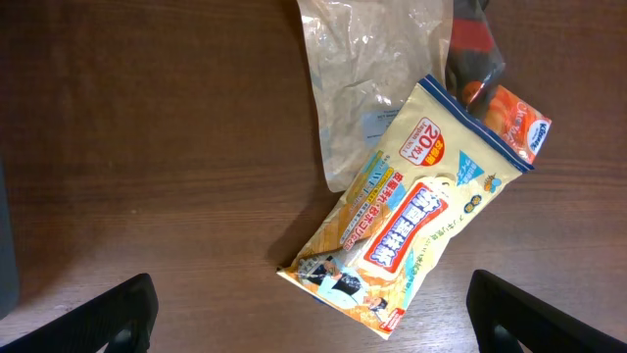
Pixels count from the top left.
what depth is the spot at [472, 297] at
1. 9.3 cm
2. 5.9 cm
1.

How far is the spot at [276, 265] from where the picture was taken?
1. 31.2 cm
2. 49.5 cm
1.

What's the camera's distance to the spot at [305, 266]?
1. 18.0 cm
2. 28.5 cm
2.

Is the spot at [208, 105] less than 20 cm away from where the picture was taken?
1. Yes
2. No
2.

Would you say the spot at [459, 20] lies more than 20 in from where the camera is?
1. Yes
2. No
2.

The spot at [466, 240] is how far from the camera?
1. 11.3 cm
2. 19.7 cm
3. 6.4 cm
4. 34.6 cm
4.

